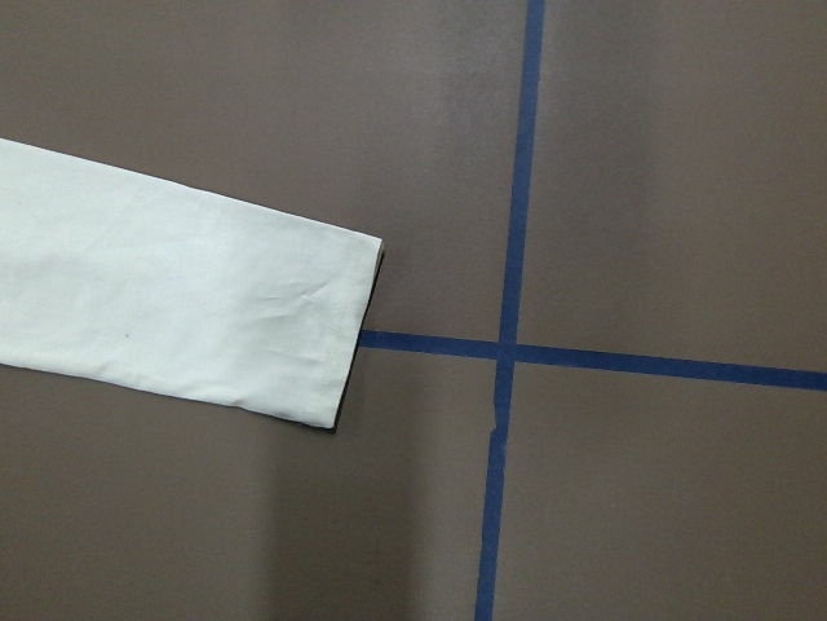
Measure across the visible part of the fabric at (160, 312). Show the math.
Actual size ≈ 12.4 cm
Endpoints: (142, 388), (192, 189)
Apparent size = sqrt((192 - 142)^2 + (388 - 189)^2) = 205 px
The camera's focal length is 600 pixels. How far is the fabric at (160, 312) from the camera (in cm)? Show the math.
Depth = focal length * actual size / apparent size = 600 * 12.4 / 205 = 36.3 cm
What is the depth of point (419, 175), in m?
0.351
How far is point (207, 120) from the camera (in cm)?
36.4
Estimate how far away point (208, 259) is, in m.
0.360
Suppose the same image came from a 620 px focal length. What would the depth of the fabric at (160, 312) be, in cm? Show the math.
Depth = focal length * actual size / apparent size = 620 * 12.4 / 205 = 37.5 cm
